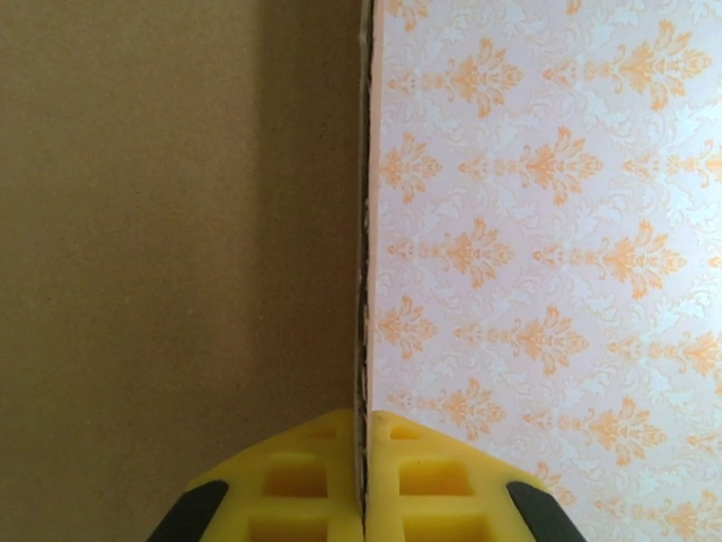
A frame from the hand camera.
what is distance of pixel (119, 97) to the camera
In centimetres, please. 11.6
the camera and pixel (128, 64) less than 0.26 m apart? yes
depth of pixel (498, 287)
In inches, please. 14.8
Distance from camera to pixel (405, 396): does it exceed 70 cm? no
